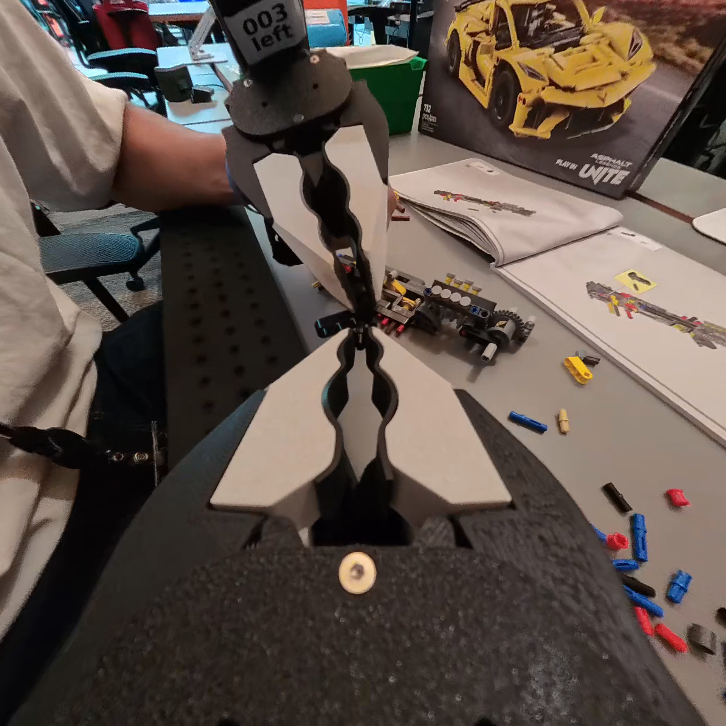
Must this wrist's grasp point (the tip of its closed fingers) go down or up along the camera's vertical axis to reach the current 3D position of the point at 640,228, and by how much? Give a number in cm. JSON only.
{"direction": "up", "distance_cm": 14.9}

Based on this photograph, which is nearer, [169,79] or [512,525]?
[512,525]

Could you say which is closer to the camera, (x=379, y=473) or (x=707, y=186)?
(x=379, y=473)

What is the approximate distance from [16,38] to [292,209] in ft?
0.896

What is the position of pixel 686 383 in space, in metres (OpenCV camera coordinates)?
(0.242, 0.015, 0.228)

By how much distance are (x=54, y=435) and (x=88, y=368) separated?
107 mm

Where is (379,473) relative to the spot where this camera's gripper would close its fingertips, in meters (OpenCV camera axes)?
(0.011, 0.083, 0.036)

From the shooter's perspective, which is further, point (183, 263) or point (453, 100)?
point (453, 100)

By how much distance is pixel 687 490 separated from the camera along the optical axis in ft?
0.600

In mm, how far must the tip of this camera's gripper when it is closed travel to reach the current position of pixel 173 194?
316

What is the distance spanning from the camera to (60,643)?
0.189 m

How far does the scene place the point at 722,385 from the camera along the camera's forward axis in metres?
0.226

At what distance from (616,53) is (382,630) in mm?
585

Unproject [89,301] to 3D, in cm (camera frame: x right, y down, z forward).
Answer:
(-120.0, -27.1, 133.8)

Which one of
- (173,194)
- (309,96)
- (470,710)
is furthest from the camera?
(173,194)

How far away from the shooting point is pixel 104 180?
0.299 meters

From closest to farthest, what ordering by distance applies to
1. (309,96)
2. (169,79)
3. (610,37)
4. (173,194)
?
(309,96) → (173,194) → (610,37) → (169,79)

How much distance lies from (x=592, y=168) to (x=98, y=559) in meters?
0.679

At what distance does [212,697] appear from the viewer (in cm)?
3.8

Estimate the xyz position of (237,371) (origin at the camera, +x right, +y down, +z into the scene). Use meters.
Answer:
(-0.089, 0.006, 0.216)

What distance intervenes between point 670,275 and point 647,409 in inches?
7.32

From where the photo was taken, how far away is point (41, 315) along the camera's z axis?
20.7 cm

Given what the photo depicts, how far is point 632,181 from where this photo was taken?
408 millimetres

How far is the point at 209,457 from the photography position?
0.074 meters

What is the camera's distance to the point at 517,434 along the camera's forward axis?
0.680 ft

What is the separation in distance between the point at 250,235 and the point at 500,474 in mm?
343

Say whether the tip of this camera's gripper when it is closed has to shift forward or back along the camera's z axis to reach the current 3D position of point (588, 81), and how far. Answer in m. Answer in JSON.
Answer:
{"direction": "forward", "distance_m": 0.231}
